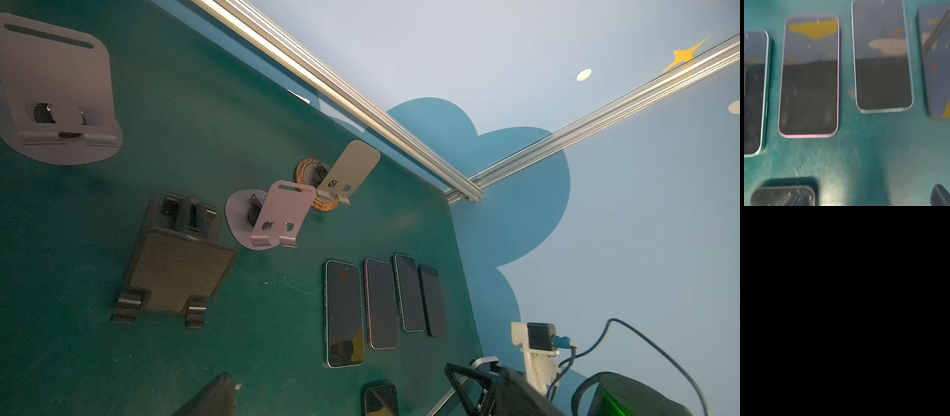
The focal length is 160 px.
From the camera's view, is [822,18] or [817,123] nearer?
[817,123]

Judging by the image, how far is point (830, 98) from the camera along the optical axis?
0.670 ft

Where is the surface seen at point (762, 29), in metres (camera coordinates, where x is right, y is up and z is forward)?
(-0.112, 0.093, 0.235)

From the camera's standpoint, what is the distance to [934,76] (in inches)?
7.68

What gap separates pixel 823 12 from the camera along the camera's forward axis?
0.759 feet

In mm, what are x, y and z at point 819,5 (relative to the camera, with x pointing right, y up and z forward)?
(-37, 129, 234)

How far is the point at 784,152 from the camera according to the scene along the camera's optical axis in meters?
0.203

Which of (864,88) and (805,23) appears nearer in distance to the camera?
(864,88)

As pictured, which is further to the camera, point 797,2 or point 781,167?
point 797,2

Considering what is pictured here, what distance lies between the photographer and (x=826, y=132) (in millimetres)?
198

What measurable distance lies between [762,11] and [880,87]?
0.191m

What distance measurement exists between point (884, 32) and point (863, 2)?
0.052m

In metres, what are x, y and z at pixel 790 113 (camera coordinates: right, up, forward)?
(-0.067, -0.012, 0.207)

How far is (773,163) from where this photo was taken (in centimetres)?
20.2

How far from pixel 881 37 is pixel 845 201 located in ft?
0.632

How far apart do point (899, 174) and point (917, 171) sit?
0.070 ft

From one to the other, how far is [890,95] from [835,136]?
82mm

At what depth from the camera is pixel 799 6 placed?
0.237m

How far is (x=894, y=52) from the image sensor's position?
0.205 metres

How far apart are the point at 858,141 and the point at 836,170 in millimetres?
41

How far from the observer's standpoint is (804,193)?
0.186 m
